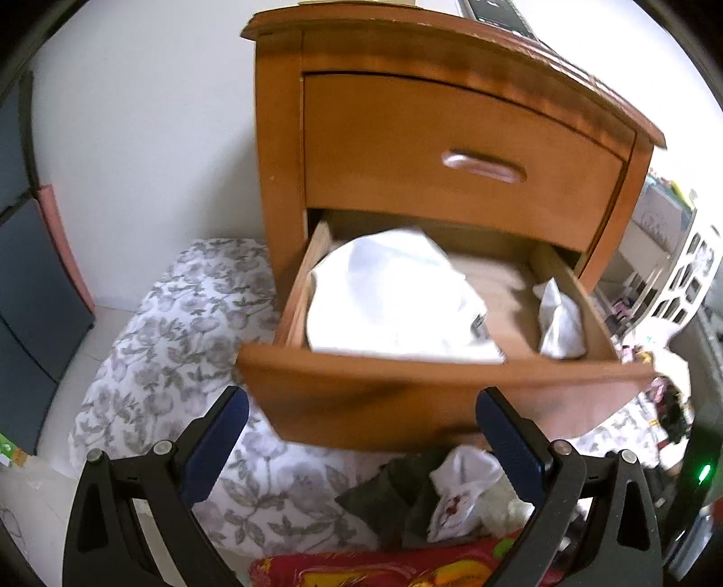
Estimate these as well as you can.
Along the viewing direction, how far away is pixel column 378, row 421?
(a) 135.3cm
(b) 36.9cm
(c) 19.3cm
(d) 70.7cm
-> c
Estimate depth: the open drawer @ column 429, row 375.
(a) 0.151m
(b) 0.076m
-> a
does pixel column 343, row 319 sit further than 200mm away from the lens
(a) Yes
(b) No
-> a
